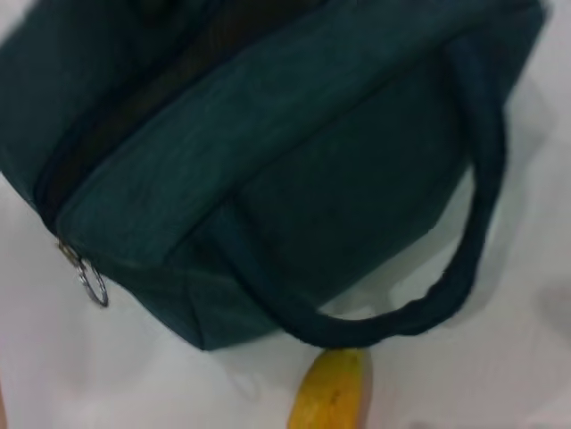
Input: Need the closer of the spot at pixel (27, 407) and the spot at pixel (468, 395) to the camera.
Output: the spot at pixel (468, 395)
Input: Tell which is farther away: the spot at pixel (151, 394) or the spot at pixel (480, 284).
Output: the spot at pixel (151, 394)
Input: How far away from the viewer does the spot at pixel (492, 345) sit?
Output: around 0.291 metres
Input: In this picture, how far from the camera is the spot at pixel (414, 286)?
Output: around 0.310 metres
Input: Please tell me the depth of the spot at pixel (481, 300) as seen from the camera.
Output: around 0.295 metres
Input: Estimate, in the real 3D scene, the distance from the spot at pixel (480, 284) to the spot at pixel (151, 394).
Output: around 0.210 metres
